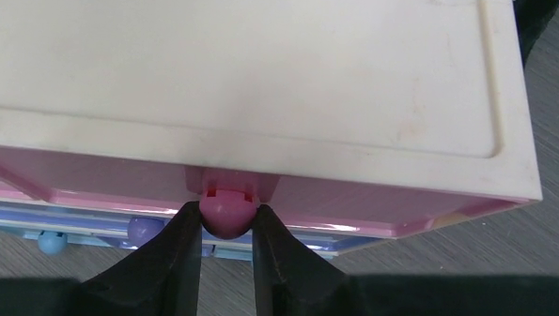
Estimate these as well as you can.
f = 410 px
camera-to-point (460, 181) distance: 11.8 centimeters
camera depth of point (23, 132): 9.9 centimeters
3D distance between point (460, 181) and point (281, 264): 6.0 centimeters
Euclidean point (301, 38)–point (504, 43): 6.4 centimeters
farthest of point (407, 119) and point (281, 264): point (407, 119)
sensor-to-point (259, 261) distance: 12.0 centimeters
